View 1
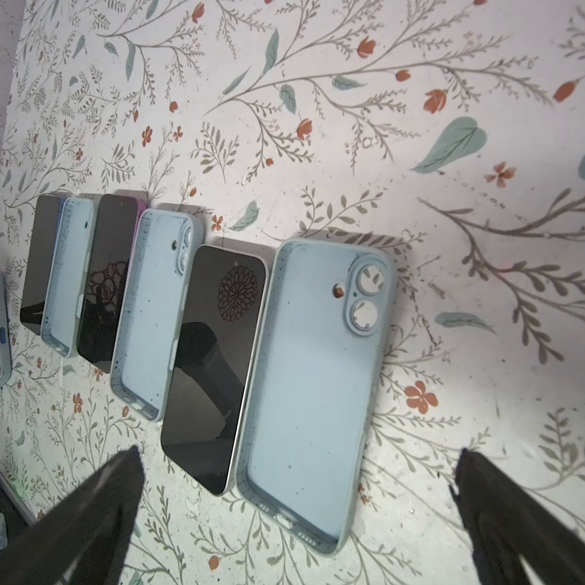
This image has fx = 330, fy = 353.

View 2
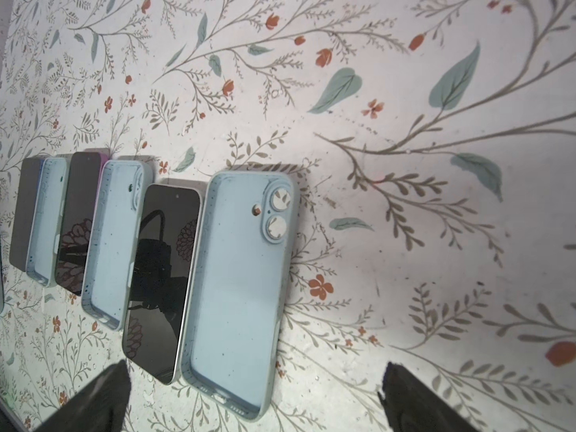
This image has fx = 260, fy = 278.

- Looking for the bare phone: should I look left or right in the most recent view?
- Left.
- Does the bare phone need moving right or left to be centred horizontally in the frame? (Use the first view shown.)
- Right.
